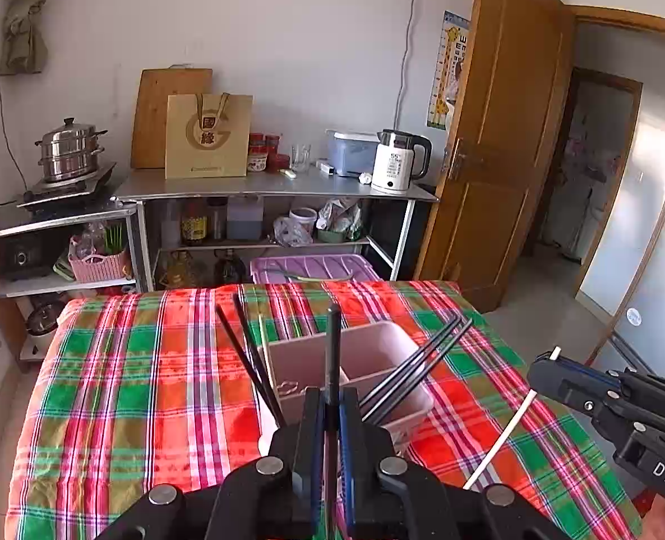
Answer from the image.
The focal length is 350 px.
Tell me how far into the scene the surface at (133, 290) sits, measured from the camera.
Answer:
44.8 in
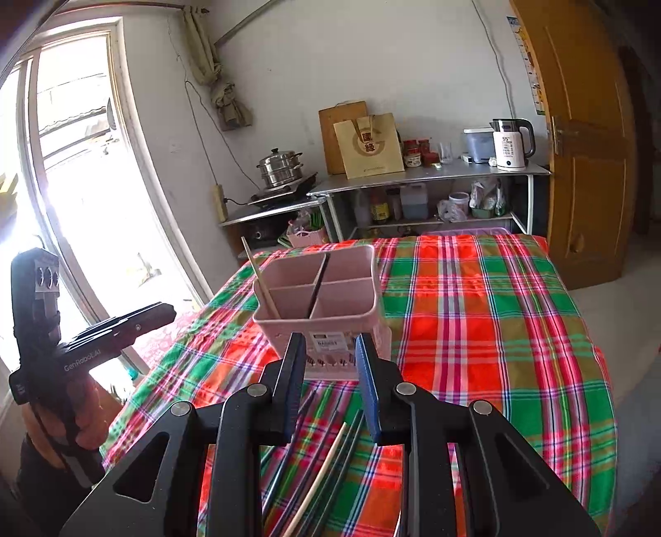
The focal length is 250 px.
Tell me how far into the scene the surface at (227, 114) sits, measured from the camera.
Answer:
55.2 in
